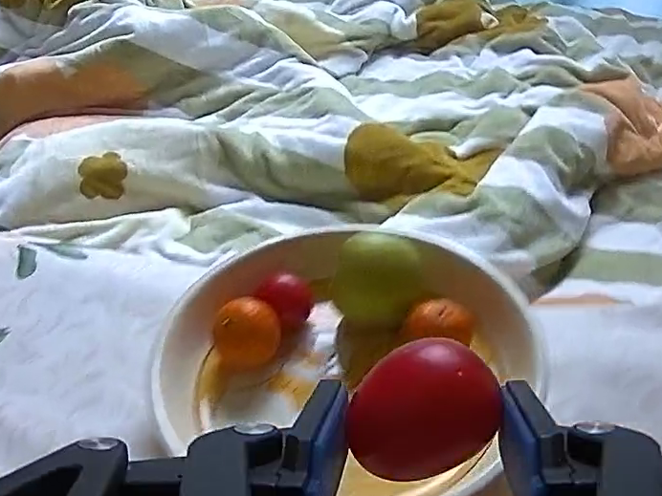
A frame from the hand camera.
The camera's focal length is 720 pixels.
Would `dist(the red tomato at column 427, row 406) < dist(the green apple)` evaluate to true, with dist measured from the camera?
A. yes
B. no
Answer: A.
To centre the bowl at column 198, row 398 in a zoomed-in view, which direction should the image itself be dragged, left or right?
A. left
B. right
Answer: B.
